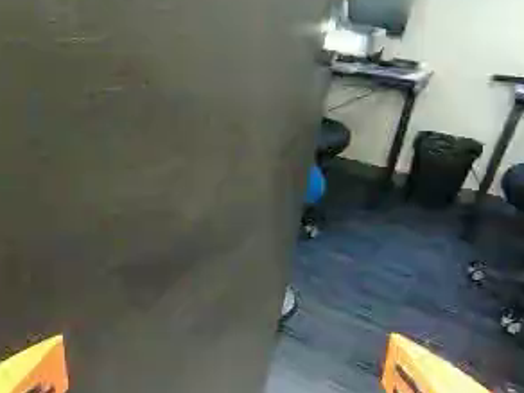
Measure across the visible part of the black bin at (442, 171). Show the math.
True size: about 33.2 cm
Opposite edges: (411, 165), (468, 176)
Size in the image = sqrt((468 - 411)^2 + (176 - 165)^2) = 58 px
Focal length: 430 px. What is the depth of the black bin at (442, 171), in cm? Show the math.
Distance from the camera = focal length * true size / size in the image = 430 * 33.2 / 58 = 246.1 cm
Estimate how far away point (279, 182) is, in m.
0.52
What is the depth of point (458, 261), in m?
2.07
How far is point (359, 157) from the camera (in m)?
3.04
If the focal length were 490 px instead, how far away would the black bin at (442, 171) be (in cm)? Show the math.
Distance from the camera = focal length * true size / size in the image = 490 * 33.2 / 58 = 280.5 cm
